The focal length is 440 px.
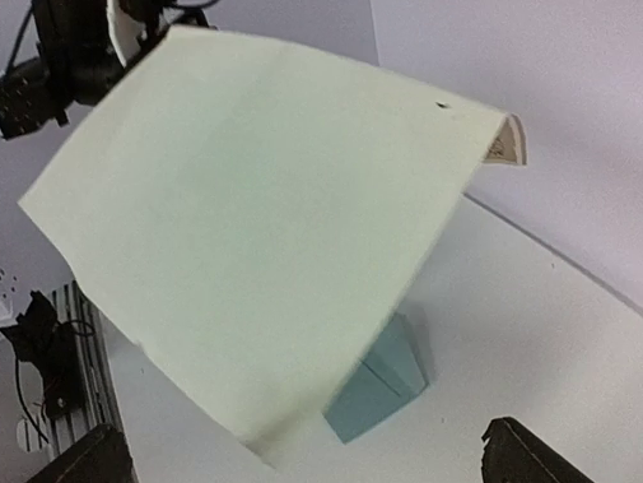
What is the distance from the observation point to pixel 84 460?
0.08m

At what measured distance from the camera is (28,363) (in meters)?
0.64

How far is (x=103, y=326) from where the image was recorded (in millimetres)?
704

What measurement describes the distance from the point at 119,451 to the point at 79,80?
12.57 inches

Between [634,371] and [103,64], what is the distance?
68.7 cm

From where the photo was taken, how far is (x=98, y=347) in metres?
0.67

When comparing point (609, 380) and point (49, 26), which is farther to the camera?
point (609, 380)

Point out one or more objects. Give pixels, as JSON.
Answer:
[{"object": "letter", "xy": [268, 242]}]

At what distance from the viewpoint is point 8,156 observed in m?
0.59

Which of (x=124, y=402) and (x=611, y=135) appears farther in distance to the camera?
(x=124, y=402)

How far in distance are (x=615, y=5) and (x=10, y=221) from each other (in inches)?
38.54

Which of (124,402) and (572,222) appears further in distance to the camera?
(572,222)

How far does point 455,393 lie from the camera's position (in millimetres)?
512

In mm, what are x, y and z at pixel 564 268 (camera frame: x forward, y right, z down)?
(626, 388, 44)

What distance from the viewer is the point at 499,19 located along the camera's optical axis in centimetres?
56.2

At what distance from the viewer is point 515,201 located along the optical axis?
0.72 metres

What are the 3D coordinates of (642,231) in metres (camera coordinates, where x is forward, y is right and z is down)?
(0.505, 0.452, -0.011)

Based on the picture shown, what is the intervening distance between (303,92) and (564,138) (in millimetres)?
533
